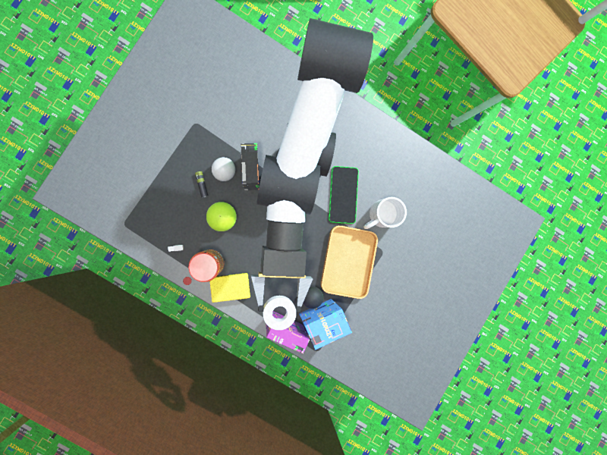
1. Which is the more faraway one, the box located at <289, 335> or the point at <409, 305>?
The point at <409, 305>
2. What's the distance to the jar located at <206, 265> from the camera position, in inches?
39 inches
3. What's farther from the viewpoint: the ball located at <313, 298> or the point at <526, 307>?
The point at <526, 307>
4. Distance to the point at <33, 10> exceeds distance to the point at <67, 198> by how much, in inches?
28 inches
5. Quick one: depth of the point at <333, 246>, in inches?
45 inches
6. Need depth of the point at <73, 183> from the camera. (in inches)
43 inches
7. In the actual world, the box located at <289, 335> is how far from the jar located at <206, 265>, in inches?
10 inches
